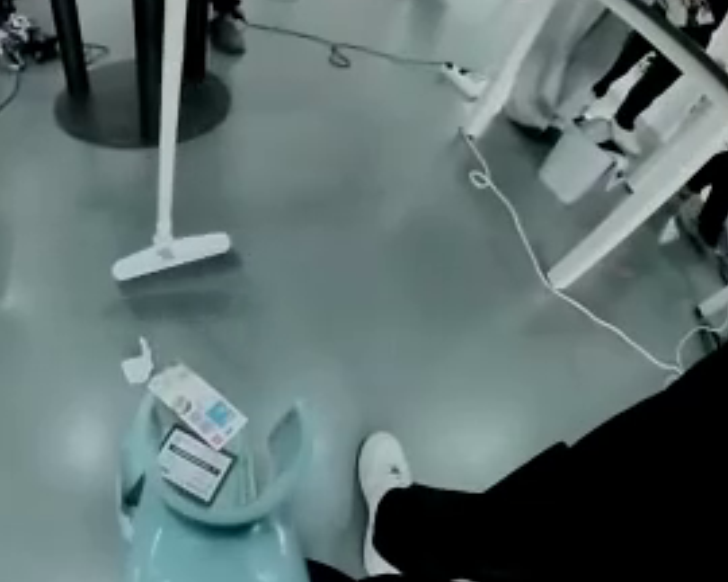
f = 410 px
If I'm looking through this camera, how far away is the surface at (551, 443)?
110.6 centimeters
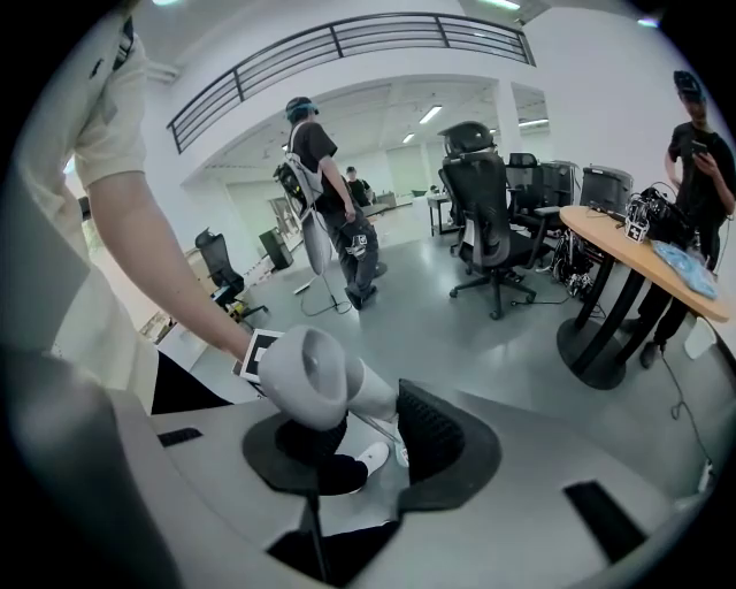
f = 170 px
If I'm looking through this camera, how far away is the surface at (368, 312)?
165.6 centimeters
